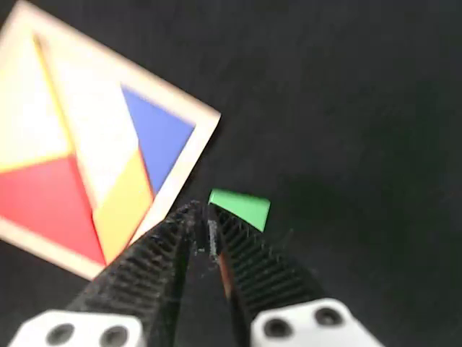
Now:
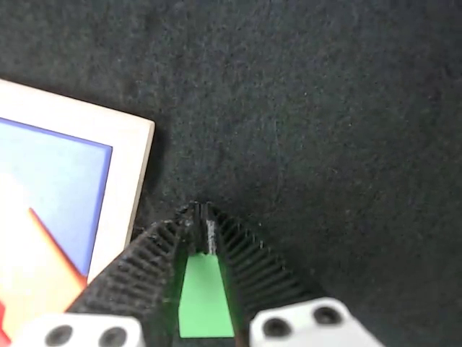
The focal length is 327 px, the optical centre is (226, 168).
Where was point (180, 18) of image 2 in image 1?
[246, 67]
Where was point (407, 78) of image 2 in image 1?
[353, 128]
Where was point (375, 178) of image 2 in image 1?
[327, 178]
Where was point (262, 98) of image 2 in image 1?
[278, 119]
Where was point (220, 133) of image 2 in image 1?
[251, 132]
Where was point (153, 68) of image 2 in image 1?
[225, 88]
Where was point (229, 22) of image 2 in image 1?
[270, 76]
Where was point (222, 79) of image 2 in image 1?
[260, 104]
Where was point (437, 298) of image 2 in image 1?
[349, 259]
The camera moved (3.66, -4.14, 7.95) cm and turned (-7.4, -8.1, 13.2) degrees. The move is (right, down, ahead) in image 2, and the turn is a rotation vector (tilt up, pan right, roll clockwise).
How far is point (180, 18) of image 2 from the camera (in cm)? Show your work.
Same point in image 1: (246, 67)
Lens distortion: small
Without the rotation = (246, 67) rotated by (7.4, 8.1, -13.2) degrees = (265, 9)
Shift in x = 265 - 180 = 85 px
Pixels from centre = 265 - 226 = 39 px
Depth = (focal length * move right - pixels from centre * move ahead) / shift = (327 * 3.66 - 39 * 7.95) / 85 = (1196.82 - 310.05) / 85 = 886.77 / 85 = 10.4 cm
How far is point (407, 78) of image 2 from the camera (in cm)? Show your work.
Same point in image 1: (353, 128)
Lens distortion: small
Without the rotation = (353, 128) rotated by (7.4, 8.1, -13.2) degrees = (395, 43)
Shift in y = 43 - 78 = -35 px
Pixels from centre = 43 - 168 = -125 px
Depth = (focal length * move down - pixels from centre * move ahead) / shift = (327 * (-4.14) - (-125) * 7.95) / (-35) = (-1353.78 - (-993.75)) / (-35) = -360.03 / (-35) = 10.3 cm
